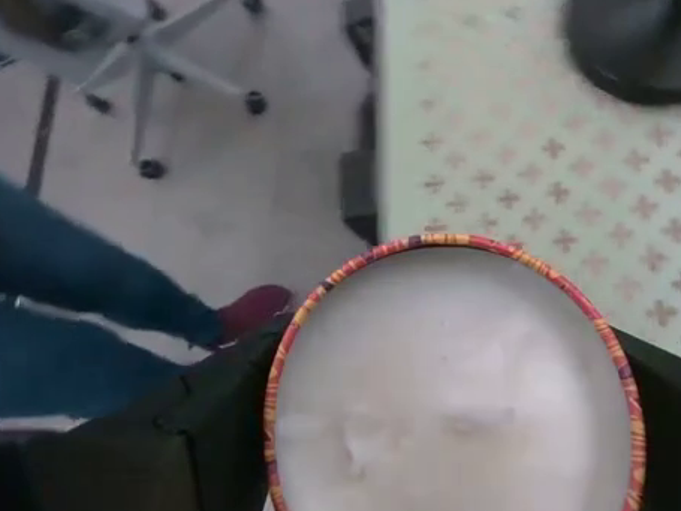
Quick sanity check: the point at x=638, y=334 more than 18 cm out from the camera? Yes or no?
no
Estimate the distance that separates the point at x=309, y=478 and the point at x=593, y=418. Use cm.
Just about 4.4 cm.
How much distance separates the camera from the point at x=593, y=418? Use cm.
Depth: 6.9 cm.
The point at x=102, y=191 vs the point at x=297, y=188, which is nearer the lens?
The point at x=297, y=188 is closest.
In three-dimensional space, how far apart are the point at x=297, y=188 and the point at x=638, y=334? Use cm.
Approximately 126.4 cm.
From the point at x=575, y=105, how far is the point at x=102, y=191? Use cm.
About 171.5 cm apart.
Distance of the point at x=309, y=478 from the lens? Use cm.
Estimated at 7.3 cm.
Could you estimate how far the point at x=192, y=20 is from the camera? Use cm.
Somewhere near 153.4 cm.
